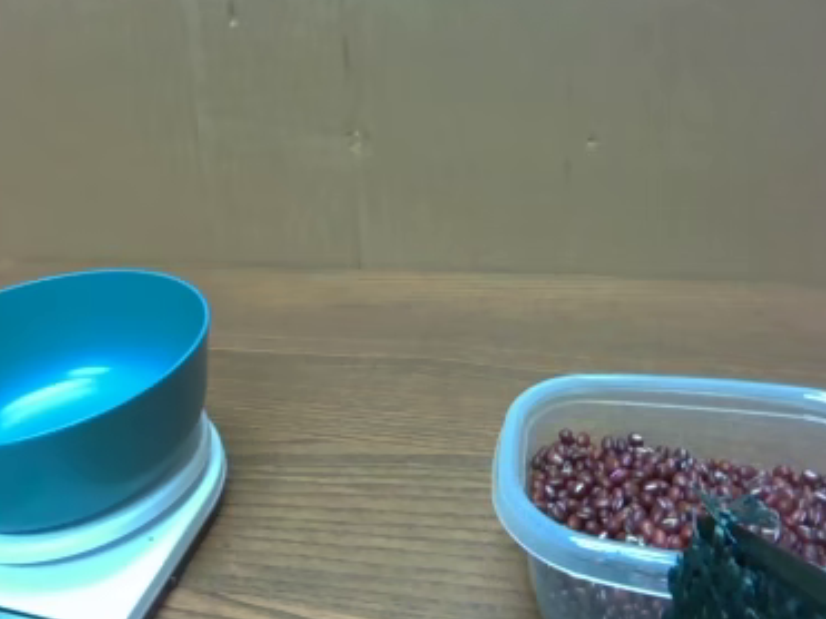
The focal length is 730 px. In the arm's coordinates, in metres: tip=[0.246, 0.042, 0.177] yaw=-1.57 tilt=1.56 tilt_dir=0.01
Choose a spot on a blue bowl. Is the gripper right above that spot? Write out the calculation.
Blue bowl: at (25, 408)
Going straight down, the gripper lands: below the picture
Offset right in the picture ≈ -0.191 m
Offset up in the picture ≈ 0.268 m
Picture right, in the arm's axes = (cos(yaw), sin(yaw)) = (cos(-1.57), sin(-1.57)) = (0.001, -1.000)
Picture up, in the arm's axes = (-sin(yaw), cos(yaw)) = (1.000, 0.001)
Move = offset right × picture right + offset up × picture up = -0.191 × (0.001, -1.000) + 0.268 × (1.000, 0.001) = (0.268, 0.191) m
Target = tip + move = (0.246, 0.042) + (0.268, 0.191) = (0.514, 0.233) m
Length of the move = √(0.268² + 0.191²) = 0.329 m
Lined up (within 0.02 m)? 0.329 ≥ 0.02, so no
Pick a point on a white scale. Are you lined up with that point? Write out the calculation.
White scale: at (76, 580)
Going straight down, the gripper lands: below the picture
Offset right in the picture ≈ -0.129 m
Offset up in the picture ≈ 0.159 m
Picture right, in the arm's axes = (cos(yaw), sin(yaw)) = (cos(-1.57), sin(-1.57)) = (0.001, -1.000)
Picture up, in the arm's axes = (-sin(yaw), cos(yaw)) = (1.000, 0.001)
Move = offset right × picture right + offset up × picture up = -0.129 × (0.001, -1.000) + 0.159 × (1.000, 0.001) = (0.159, 0.129) m
Target = tip + move = (0.246, 0.042) + (0.159, 0.129) = (0.405, 0.171) m
Length of the move = √(0.159² + 0.129²) = 0.205 m
Lined up (within 0.02 m)? 0.205 ≥ 0.02, so no
